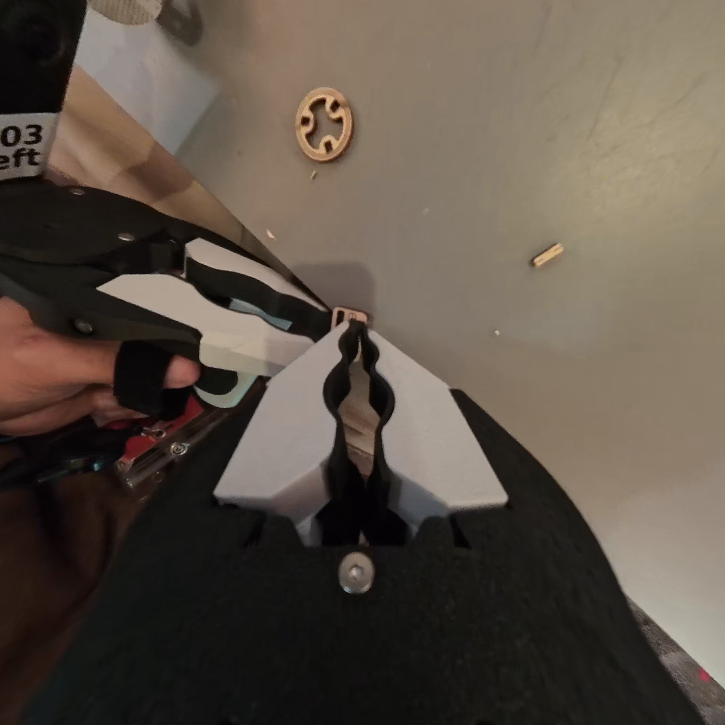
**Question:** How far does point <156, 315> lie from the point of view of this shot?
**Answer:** 11.2 cm.

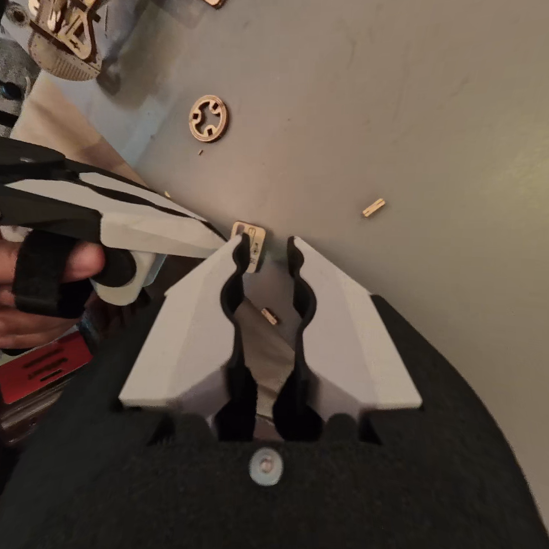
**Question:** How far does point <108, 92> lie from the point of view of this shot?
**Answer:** 19.1 cm.

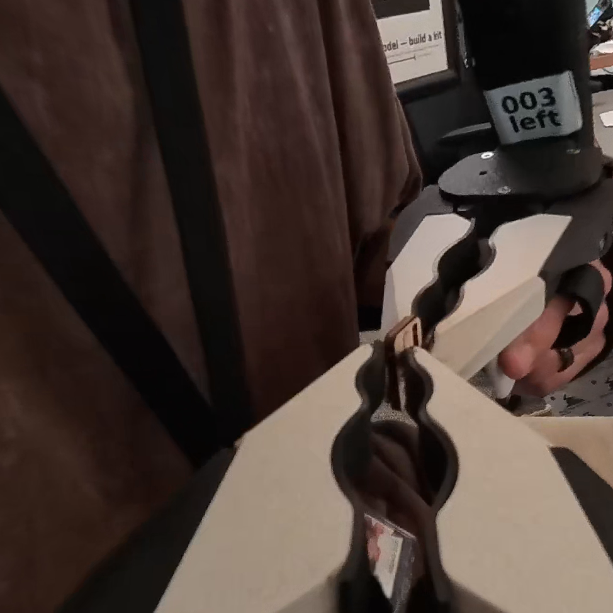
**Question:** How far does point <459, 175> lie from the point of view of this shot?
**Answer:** 24.2 cm.

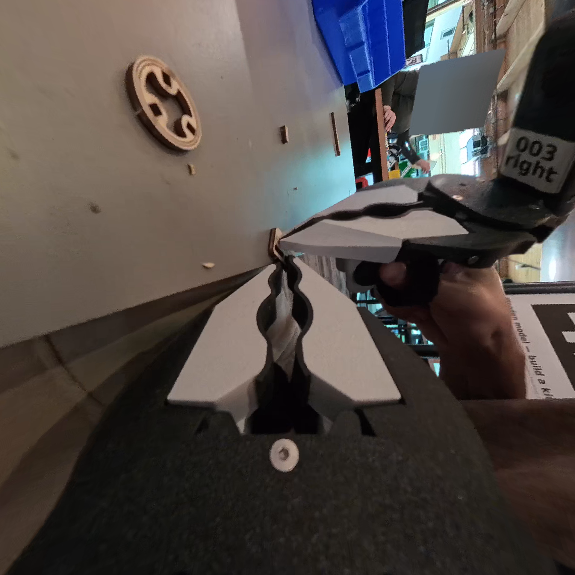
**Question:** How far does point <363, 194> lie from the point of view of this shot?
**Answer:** 16.2 cm.

